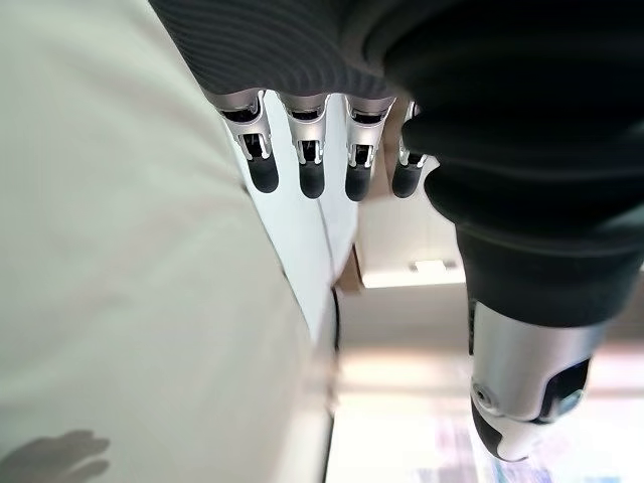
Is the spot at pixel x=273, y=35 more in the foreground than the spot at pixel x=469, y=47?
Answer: No
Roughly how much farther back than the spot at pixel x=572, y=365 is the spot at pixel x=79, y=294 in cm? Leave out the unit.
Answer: 24.1
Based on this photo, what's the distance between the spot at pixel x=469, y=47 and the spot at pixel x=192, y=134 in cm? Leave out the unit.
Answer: 48.0
